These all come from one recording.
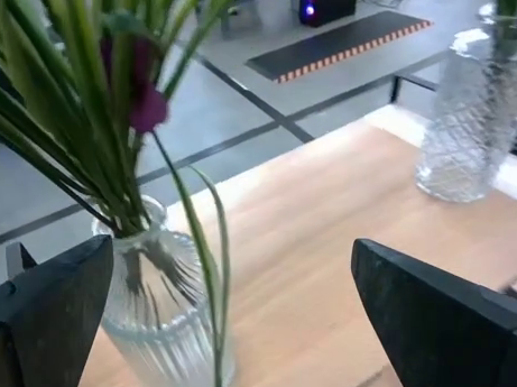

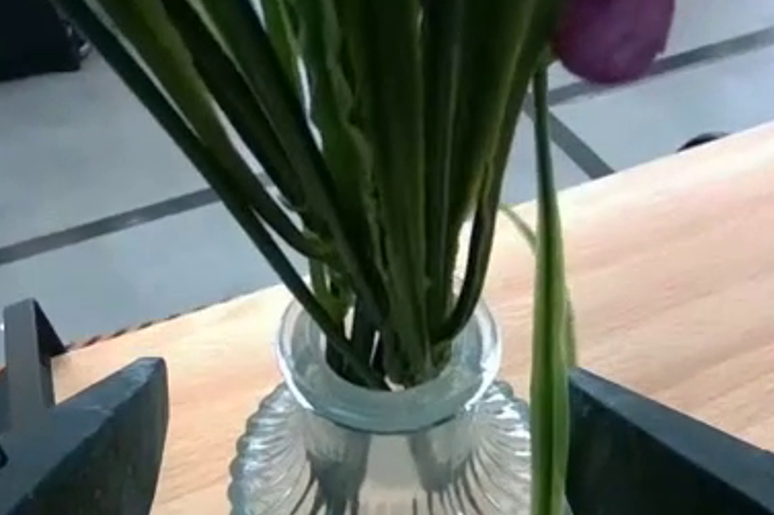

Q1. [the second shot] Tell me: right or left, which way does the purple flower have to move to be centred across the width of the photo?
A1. Left.

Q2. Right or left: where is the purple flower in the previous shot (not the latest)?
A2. Left.

